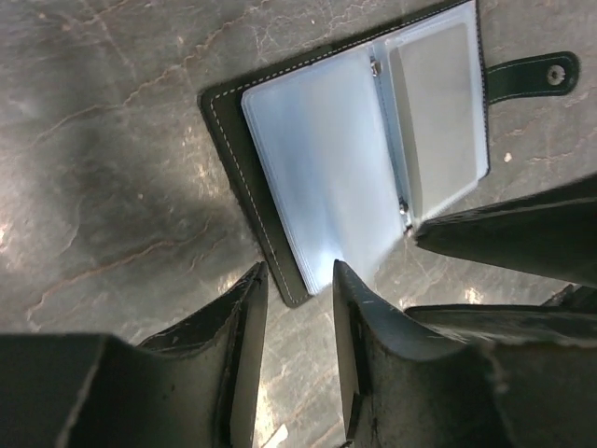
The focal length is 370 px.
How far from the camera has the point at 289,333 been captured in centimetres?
18.1

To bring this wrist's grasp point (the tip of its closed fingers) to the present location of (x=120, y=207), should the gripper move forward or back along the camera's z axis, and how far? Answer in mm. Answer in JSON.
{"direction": "back", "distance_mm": 23}

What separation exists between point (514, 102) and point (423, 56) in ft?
0.329

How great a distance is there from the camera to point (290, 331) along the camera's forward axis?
0.181m

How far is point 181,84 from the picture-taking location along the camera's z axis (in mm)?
127

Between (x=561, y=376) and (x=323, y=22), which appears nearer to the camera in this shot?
(x=561, y=376)

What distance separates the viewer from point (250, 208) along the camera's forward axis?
149mm

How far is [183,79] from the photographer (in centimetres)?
12.7

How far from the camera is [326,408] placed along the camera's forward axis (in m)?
0.210

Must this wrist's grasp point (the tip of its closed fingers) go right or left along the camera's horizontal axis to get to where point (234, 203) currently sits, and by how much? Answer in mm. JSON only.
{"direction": "left", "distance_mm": 26}

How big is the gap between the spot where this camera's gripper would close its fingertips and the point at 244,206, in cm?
3.5

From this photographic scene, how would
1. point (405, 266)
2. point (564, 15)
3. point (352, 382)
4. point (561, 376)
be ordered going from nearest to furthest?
point (561, 376) → point (352, 382) → point (405, 266) → point (564, 15)

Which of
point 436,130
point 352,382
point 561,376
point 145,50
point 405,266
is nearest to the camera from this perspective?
point 561,376

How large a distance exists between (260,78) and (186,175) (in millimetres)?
46

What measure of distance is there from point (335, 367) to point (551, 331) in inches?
5.27

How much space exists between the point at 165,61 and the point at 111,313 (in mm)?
92

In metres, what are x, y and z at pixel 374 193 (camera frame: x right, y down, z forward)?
(0.034, -0.015, 0.178)

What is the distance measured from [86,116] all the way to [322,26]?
3.80 inches

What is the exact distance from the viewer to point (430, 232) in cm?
13.0

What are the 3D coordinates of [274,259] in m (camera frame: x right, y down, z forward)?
(-0.013, 0.015, 0.160)

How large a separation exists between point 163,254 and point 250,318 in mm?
55

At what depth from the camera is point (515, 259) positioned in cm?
12.8

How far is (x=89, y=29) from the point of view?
11.0 centimetres

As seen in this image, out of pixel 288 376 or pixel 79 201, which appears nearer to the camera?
pixel 79 201

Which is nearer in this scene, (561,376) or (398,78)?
(561,376)

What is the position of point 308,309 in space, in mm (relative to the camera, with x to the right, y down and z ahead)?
(2, 42, 184)

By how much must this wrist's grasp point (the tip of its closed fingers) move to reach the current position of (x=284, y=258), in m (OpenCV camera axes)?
(-0.007, -0.005, 0.013)
